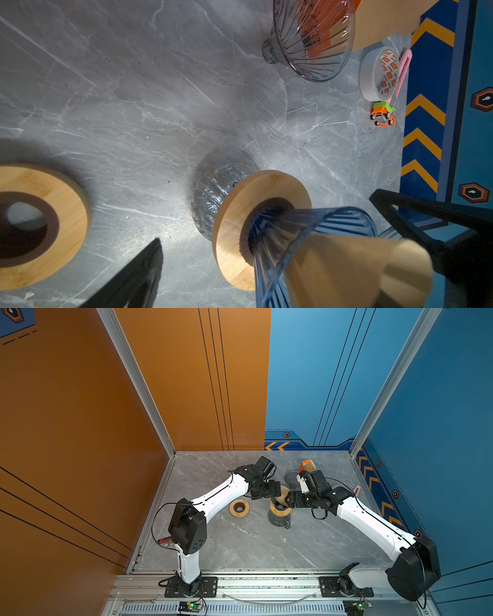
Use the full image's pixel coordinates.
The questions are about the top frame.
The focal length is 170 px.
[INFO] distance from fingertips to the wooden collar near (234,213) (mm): 40
